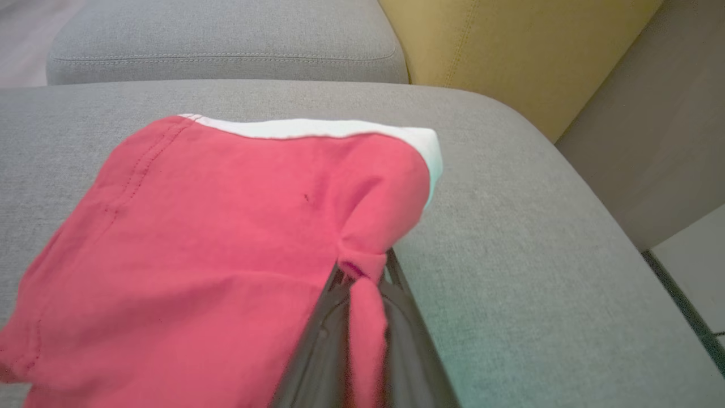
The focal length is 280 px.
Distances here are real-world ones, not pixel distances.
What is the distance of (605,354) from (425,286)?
0.371 ft

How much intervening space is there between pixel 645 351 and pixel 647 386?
0.022m

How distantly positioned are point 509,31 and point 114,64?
53.4 cm

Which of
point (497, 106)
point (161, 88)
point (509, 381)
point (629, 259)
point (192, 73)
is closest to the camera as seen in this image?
point (509, 381)

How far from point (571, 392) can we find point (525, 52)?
1.392 feet

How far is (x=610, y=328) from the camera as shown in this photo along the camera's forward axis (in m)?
0.169

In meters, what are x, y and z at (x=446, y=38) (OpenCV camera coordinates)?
(0.122, -0.275, 0.402)

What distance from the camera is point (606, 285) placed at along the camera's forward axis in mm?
188

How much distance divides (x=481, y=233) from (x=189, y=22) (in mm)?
504

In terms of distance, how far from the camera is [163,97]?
0.833 ft

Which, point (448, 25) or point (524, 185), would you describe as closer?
point (524, 185)

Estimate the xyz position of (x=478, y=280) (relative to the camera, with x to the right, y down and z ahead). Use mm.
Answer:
(72, 34, 173)

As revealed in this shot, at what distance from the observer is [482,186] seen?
8.93 inches

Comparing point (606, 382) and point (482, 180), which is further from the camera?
point (482, 180)

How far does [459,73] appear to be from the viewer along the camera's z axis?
415 mm

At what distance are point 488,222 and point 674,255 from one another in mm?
672

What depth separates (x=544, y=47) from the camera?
37.7cm

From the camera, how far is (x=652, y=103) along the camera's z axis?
15.73 inches

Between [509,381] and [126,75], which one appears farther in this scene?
[126,75]

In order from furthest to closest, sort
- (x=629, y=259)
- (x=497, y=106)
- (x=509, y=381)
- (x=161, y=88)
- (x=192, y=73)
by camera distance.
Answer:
(x=192, y=73)
(x=497, y=106)
(x=161, y=88)
(x=629, y=259)
(x=509, y=381)

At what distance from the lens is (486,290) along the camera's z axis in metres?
0.170

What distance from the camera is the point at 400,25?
1.693 ft

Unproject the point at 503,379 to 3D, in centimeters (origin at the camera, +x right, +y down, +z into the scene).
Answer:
(7.2, 7.9, 14.2)
